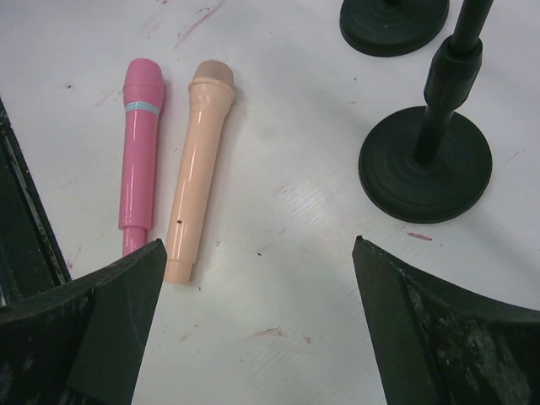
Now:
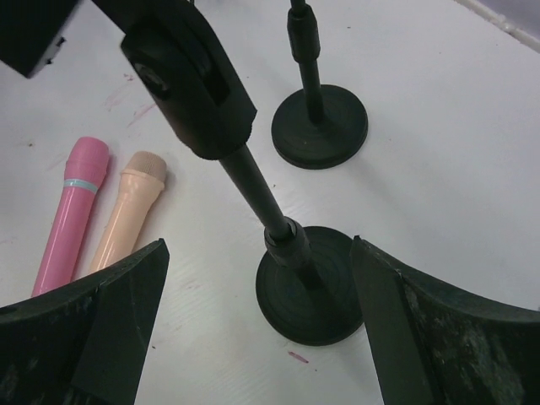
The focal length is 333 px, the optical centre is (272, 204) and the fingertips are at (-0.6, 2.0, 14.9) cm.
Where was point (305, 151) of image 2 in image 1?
[386, 36]
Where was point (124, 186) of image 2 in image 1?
[197, 98]
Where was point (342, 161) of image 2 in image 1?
[429, 41]
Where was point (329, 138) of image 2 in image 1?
[411, 18]
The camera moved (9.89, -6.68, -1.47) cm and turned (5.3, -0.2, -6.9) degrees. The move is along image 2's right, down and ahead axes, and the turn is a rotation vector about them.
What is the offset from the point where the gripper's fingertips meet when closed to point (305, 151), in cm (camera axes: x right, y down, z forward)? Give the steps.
Same point in image 1: (386, 36)
Lens distortion: small
With the camera's turn undone = (386, 36) rotated by (-5.3, 0.2, 6.9) degrees = (400, 87)
Disparity in x = 400 - 305 = 95 px
Pixels from centre = 400 - 272 = 128 px
Depth = (focal length * move right - pixels from centre * move ahead) / disparity = (333 * 9.89 - 128 * (-1.47)) / 95 = (3293.37 - (-188.16)) / 95 = 3481.53 / 95 = 36.6 cm
Right of the camera = (x - centre x) * depth / focal length = (305 - 272) * 36.6 / 333 = 3.6 cm
Down from the camera = (y - centre y) * depth / focal length = (151 - 204) * 36.6 / 333 = -5.8 cm
From the fingertips = (right, down, depth) - fingertips = (3.6, -5.8, 36.6) - (-0.6, 2.0, 14.9) = (4.2, -7.8, 21.7) cm
Between the fingers? no
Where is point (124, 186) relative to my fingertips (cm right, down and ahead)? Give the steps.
Same point in image 1: (197, 98)
Lens distortion: small
With the camera's turn undone = (197, 98) rotated by (-5.3, 0.2, 6.9) degrees = (211, 123)
Disparity in x = 211 - 124 = 87 px
Pixels from centre = 211 - 272 = -61 px
Depth = (focal length * move right - pixels from centre * move ahead) / disparity = (333 * 9.89 - (-61) * (-1.47)) / 87 = (3293.37 - 89.67) / 87 = 3203.7 / 87 = 36.8 cm
Right of the camera ≈ -16.5 cm
Down from the camera ≈ -1.9 cm
From the fingertips = (right, down, depth) - fingertips = (-16.5, -1.9, 36.8) - (-0.6, 2.0, 14.9) = (-15.9, -3.9, 21.9) cm
Between the fingers? no
